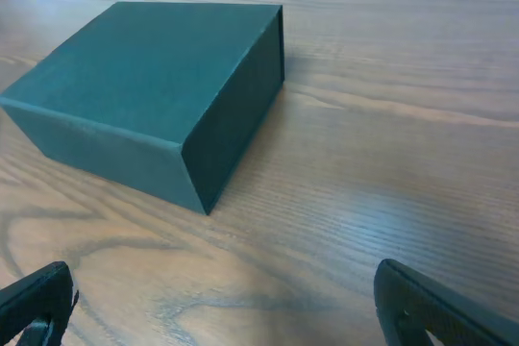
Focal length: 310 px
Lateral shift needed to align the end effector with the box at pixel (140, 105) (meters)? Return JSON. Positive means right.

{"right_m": -0.057}

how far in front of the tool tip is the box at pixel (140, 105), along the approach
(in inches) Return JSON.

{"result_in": 6.0}

